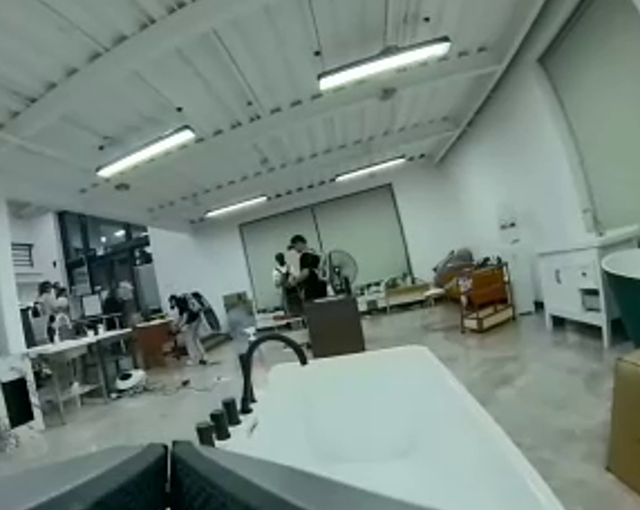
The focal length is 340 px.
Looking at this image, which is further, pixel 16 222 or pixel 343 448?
pixel 16 222

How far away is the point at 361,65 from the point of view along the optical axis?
2825mm

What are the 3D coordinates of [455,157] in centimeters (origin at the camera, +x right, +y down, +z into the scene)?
(219.5, -151.2, 563.9)

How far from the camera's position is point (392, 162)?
5.457 metres

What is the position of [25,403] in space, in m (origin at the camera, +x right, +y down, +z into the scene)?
(-2.421, 1.329, 1.972)

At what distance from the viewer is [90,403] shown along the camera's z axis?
2.967m

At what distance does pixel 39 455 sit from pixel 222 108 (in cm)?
374.3

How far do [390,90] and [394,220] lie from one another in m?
2.466

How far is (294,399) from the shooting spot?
1.517 meters

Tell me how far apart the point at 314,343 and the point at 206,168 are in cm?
300.4

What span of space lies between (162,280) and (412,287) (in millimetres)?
3921

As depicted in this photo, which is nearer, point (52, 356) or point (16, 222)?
point (52, 356)

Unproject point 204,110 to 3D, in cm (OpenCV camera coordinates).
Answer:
(-110.9, -154.9, 330.0)

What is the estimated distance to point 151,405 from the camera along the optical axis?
2878 millimetres

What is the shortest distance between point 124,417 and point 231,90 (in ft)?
11.121

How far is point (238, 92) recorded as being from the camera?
3201 mm

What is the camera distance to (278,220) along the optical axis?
5.633 m

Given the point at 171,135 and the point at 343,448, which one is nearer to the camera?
the point at 343,448

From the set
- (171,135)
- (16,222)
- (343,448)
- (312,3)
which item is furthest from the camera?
(16,222)

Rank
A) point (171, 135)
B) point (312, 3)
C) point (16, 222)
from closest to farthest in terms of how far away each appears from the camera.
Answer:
1. point (312, 3)
2. point (171, 135)
3. point (16, 222)

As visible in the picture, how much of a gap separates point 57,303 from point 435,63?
5285mm

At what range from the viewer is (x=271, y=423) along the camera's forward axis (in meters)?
1.178

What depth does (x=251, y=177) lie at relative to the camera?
526.2cm
